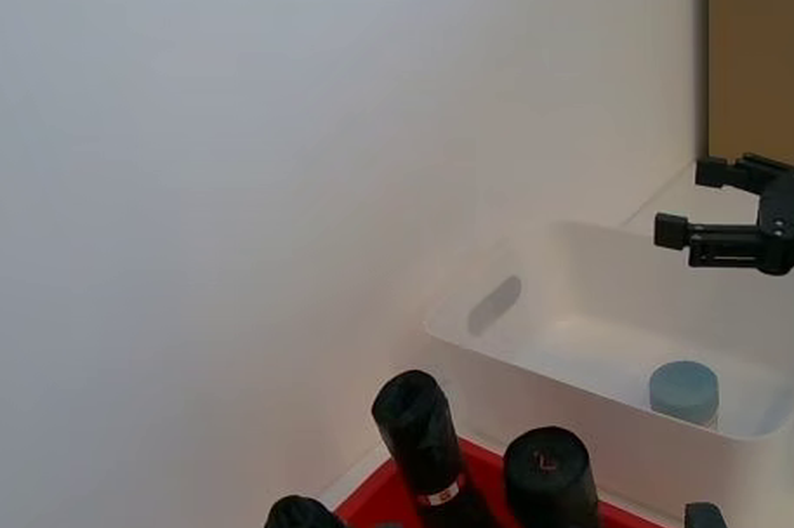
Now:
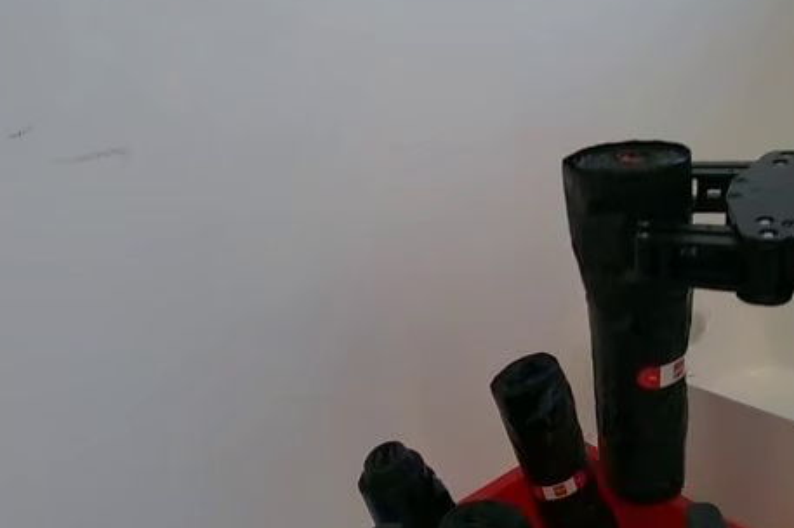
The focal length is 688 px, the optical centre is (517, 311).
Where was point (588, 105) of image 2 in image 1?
[406, 78]
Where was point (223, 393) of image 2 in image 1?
[34, 455]
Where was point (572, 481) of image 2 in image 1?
[455, 485]
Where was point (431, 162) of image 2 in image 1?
[251, 156]
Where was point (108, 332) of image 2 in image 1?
out of view
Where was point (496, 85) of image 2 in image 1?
[314, 64]
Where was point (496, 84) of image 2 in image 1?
[313, 62]
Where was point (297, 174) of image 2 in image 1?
[95, 189]
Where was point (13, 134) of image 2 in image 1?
out of view
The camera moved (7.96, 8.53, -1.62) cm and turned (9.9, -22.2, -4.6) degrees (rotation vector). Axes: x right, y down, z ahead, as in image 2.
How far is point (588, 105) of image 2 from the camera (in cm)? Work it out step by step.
Same point in image 1: (406, 78)
Lens distortion: small
Without the rotation = (406, 78) rotated by (-9.9, 22.2, 4.6) degrees = (690, 206)
Shift in x = 690 - 588 = 102 px
Pixels from centre = 690 - 517 = 173 px
Depth = (focal length * move right - pixels from centre * move ahead) / shift = (688 * 7.96 - 173 * (-1.62)) / 102 = (5476.48 - (-280.26)) / 102 = 5756.74 / 102 = 56.4 cm
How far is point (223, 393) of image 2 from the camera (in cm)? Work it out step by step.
Same point in image 1: (34, 455)
Lens distortion: small
Without the rotation = (34, 455) rotated by (-9.9, 22.2, 4.6) degrees = (336, 525)
Shift in y = 525 - 393 = 132 px
Pixels from centre = 525 - 311 = 214 px
Depth = (focal length * move down - pixels from centre * move ahead) / shift = (688 * 8.53 - 214 * (-1.62)) / 132 = (5868.64 - (-346.68)) / 132 = 6215.32 / 132 = 47.1 cm
